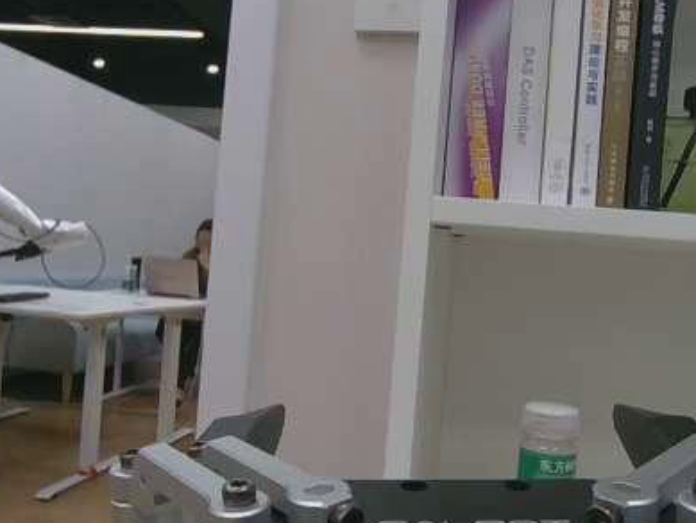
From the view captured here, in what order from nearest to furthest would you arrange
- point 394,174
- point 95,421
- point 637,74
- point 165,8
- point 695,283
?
point 637,74, point 695,283, point 394,174, point 95,421, point 165,8

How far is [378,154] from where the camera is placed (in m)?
0.739

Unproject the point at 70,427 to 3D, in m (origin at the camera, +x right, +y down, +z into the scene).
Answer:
(-1.412, 0.849, 3.740)

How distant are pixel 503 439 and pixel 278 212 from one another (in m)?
0.335

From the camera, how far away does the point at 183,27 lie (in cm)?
625.6

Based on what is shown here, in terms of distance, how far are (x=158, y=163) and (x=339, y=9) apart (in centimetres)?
516.7

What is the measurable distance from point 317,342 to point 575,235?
13.66 inches

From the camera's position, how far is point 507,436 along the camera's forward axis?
0.698 meters

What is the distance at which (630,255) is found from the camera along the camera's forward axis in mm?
670

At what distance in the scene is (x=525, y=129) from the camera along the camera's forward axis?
20.49 inches

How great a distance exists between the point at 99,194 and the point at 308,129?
460.5 centimetres

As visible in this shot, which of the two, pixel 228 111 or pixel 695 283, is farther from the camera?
pixel 228 111

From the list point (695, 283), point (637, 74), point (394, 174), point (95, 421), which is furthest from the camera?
point (95, 421)

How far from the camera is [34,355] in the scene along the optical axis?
417.8cm

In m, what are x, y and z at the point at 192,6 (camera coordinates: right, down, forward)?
(-1.330, -2.202, 6.172)

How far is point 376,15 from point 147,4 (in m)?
6.213

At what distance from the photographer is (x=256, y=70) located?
0.754 m

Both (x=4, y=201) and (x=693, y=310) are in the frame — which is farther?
(x=4, y=201)

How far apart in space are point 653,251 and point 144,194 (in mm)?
5202

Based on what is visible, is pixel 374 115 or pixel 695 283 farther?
pixel 374 115

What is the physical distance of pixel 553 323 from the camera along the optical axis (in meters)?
0.687

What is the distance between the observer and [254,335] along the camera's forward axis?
76.4 centimetres

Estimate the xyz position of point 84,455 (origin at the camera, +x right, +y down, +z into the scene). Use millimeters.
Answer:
(-1075, 800, 2999)
